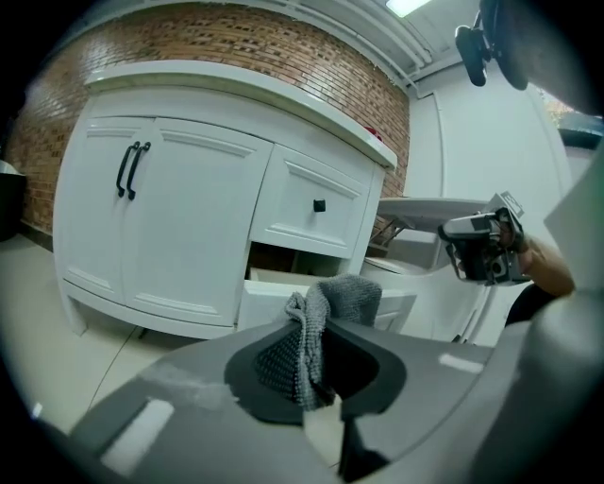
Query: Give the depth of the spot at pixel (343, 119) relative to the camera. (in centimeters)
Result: 28.1 cm
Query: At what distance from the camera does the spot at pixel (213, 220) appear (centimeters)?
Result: 26.1 cm
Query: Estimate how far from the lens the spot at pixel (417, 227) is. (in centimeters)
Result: 82.1 cm
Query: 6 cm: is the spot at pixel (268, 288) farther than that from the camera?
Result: Yes
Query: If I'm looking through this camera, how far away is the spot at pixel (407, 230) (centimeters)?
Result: 104.8 cm
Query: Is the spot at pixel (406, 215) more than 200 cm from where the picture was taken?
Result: No
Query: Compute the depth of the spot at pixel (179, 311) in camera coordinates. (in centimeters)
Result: 24.8 cm
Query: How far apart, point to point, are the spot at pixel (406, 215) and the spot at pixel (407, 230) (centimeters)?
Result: 50.7 cm
